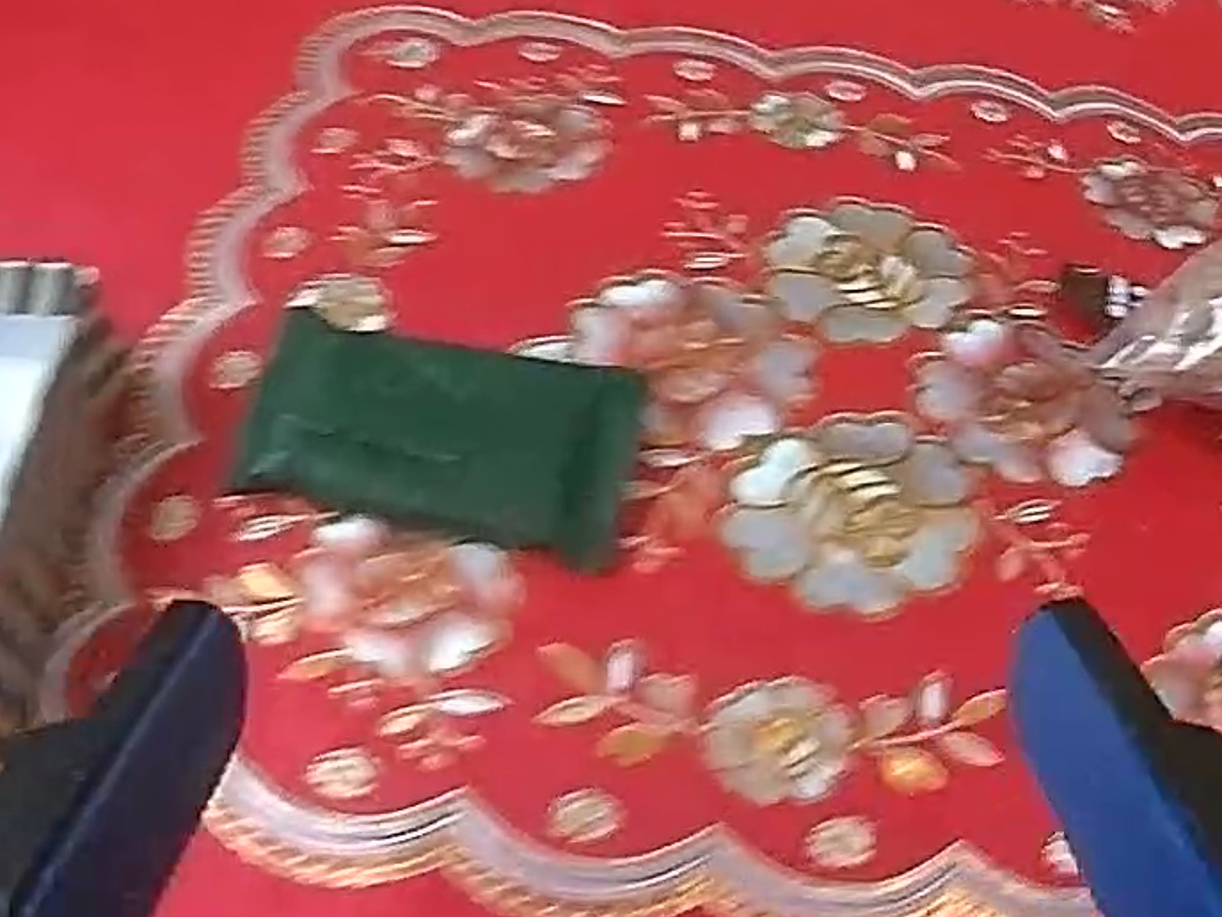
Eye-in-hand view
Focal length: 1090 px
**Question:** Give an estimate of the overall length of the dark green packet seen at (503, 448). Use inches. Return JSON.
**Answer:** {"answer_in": 3.6}

